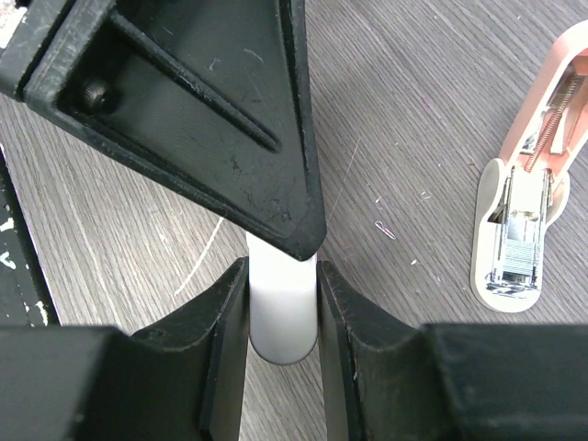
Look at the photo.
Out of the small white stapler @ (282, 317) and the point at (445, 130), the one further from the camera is the point at (445, 130).
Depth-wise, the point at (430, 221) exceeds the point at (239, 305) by 7.3 cm.
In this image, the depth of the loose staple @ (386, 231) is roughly 17.6 cm.
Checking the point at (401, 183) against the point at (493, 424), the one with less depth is the point at (493, 424).
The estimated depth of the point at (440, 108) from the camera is 18.6 cm.
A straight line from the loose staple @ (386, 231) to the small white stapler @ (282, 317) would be 8.3 cm long.
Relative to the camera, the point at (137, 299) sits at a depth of 18.4 cm.
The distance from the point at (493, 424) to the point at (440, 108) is 18.5 cm.
